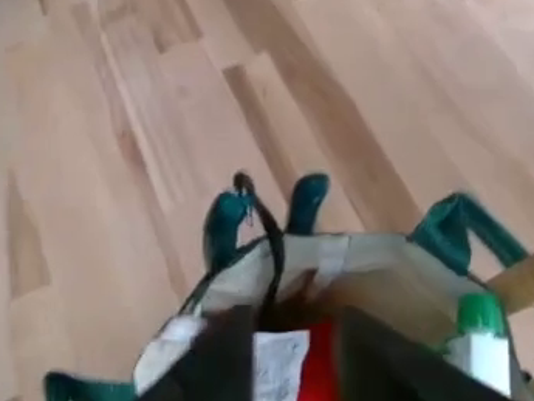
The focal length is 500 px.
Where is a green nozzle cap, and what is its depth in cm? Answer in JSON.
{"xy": [480, 308], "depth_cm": 18.1}
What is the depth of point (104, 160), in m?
0.41
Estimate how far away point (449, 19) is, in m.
0.44
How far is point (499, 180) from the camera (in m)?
0.37
